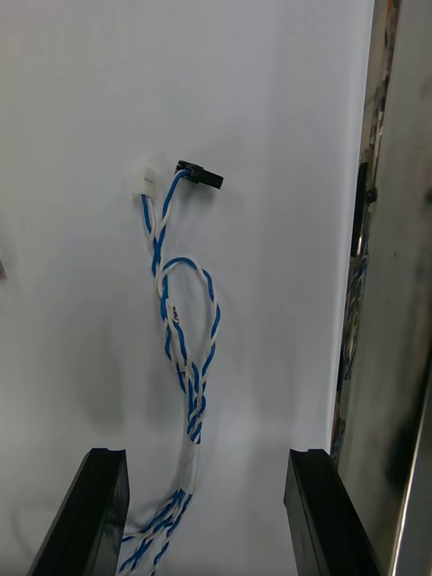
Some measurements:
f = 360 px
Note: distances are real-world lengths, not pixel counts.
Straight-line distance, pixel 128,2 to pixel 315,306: 9.8 centimetres.
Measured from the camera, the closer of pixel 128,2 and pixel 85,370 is pixel 128,2.
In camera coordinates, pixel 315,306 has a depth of 11.0 centimetres.
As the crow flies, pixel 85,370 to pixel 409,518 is 10.0 centimetres.
